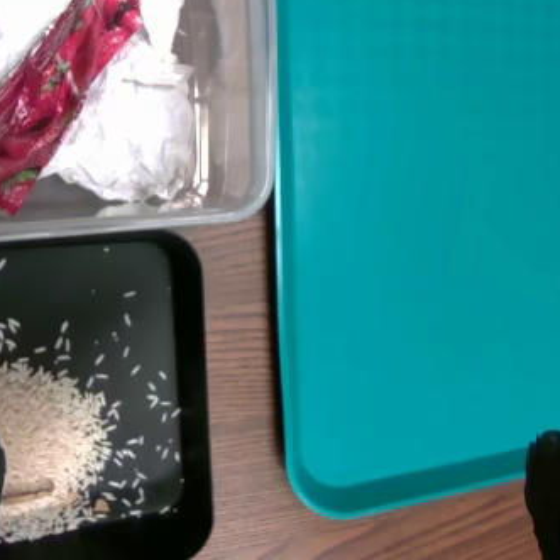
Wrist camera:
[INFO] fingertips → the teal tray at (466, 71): 35 cm.
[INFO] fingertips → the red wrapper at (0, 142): 20 cm.
